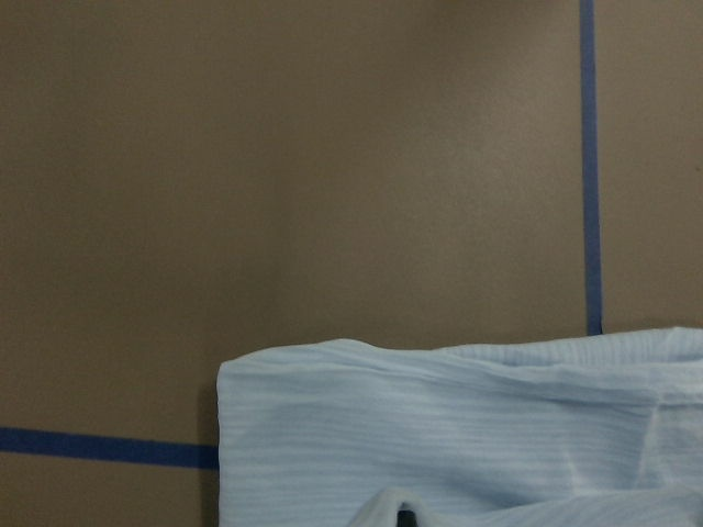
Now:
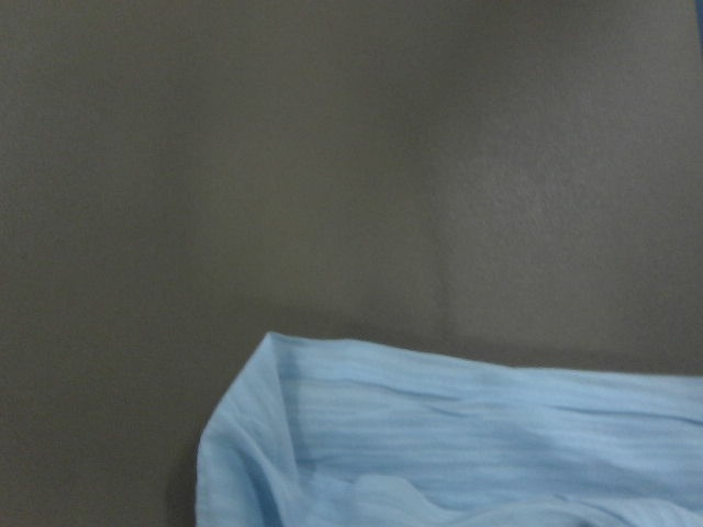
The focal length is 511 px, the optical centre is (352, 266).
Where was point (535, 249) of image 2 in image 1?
[465, 240]
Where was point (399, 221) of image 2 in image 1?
[369, 214]
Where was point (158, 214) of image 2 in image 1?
[192, 198]
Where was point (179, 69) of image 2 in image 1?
[209, 88]
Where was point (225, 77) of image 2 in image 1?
[244, 97]
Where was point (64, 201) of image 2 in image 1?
[120, 183]
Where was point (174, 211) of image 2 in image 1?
[203, 196]
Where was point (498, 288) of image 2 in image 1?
[436, 266]
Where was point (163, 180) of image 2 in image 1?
[195, 172]
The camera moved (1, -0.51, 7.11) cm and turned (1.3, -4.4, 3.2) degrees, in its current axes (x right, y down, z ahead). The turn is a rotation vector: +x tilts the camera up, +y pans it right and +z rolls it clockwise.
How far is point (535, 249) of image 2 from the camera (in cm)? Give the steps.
In image 1: (465, 240)
Lens distortion: small
Corrected for the turn = (465, 240) rotated by (-1.3, 4.4, -3.2) degrees = (505, 244)
Shift in x = 505 - 535 = -30 px
Pixels from centre = 505 - 352 = 153 px
Depth = (focal length × move right - pixels from centre × move ahead) / shift = (511 × 1 - 153 × 7.11) / (-30) = (511 - 1087.83) / (-30) = -576.83 / (-30) = 19.2 cm
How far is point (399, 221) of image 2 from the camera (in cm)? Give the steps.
In image 1: (369, 214)
Lens distortion: small
Corrected for the turn = (369, 214) rotated by (-1.3, 4.4, -3.2) degrees = (406, 223)
Shift in x = 406 - 399 = 7 px, too small to triangulate
Depth ≈ 19.4 cm
